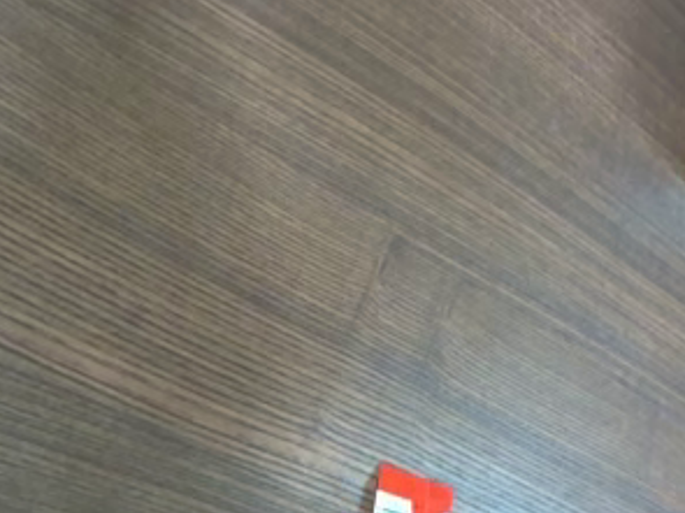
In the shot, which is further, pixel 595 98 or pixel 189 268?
pixel 595 98

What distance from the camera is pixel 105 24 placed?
24.0 cm

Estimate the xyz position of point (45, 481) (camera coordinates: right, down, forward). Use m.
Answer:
(-0.089, 0.067, 0.213)

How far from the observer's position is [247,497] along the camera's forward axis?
0.813 feet

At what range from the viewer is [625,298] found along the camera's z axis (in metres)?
0.361

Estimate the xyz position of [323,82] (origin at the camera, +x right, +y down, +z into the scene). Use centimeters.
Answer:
(-0.8, -6.4, 28.3)

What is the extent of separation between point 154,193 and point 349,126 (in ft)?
0.269

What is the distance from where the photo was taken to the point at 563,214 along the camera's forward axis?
0.344 metres

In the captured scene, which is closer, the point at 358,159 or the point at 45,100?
the point at 45,100

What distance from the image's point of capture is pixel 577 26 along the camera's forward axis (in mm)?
361

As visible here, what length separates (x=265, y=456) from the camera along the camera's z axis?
25.3 centimetres

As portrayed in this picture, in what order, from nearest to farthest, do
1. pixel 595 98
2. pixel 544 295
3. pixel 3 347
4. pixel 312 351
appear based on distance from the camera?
pixel 3 347 < pixel 312 351 < pixel 544 295 < pixel 595 98

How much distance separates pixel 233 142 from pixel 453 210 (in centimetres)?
9.8

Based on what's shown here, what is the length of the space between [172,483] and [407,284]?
116 millimetres

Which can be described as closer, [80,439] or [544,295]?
[80,439]

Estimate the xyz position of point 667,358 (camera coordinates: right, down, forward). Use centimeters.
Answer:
(15.4, 4.9, 37.2)

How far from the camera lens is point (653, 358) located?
0.367m

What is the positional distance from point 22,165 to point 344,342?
0.413 ft

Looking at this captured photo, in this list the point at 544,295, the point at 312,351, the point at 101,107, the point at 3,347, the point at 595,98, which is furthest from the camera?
the point at 595,98

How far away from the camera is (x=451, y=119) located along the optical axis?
31.4 centimetres

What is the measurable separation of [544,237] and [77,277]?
0.201m

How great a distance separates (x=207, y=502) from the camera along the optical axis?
240 millimetres

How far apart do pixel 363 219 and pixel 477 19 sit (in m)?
0.106
